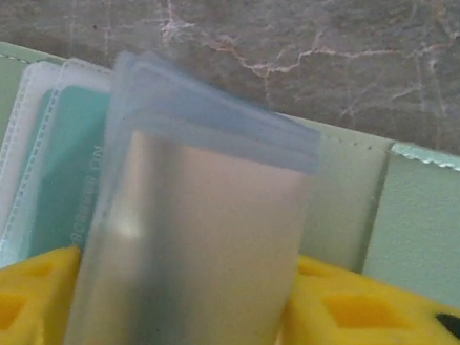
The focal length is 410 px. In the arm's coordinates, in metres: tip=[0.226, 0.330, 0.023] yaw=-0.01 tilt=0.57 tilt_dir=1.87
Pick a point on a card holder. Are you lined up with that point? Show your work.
Card holder: at (432, 225)
Spot straight below the gripper: (176, 268)
Gap right in the picture ≈ 0.058 m
Gap up in the picture ≈ 0.010 m
Picture right, in the arm's axes = (cos(yaw), sin(yaw)) = (cos(-0.01), sin(-0.01)) = (1.000, -0.010)
Picture up, in the arm's axes = (-sin(yaw), cos(yaw)) = (0.010, 1.000)
Move = gap right × picture right + gap up × picture up = 0.058 × (1.000, -0.010) + 0.010 × (0.010, 1.000) = (0.058, 0.009) m
Goal = tip + move = (0.226, 0.330) + (0.058, 0.009) = (0.284, 0.339) m
Distance to move = √(0.058² + 0.009²) = 0.059 m
Lined up (within 0.02 m)? 0.059 ≥ 0.02, so no
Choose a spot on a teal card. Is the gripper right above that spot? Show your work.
Teal card: at (59, 172)
Spot straight below the gripper: (176, 268)
Gap right in the picture ≈ -0.032 m
Gap up in the picture ≈ 0.021 m
Picture right, in the arm's axes = (cos(yaw), sin(yaw)) = (cos(-0.01), sin(-0.01)) = (1.000, -0.010)
Picture up, in the arm's axes = (-sin(yaw), cos(yaw)) = (0.010, 1.000)
Move = gap right × picture right + gap up × picture up = -0.032 × (1.000, -0.010) + 0.021 × (0.010, 1.000) = (-0.032, 0.021) m
Goal = tip + move = (0.226, 0.330) + (-0.032, 0.021) = (0.194, 0.351) m
Distance to move = √((-0.032)² + 0.021²) = 0.038 m
Lined up (within 0.02 m)? 0.038 ≥ 0.02, so no
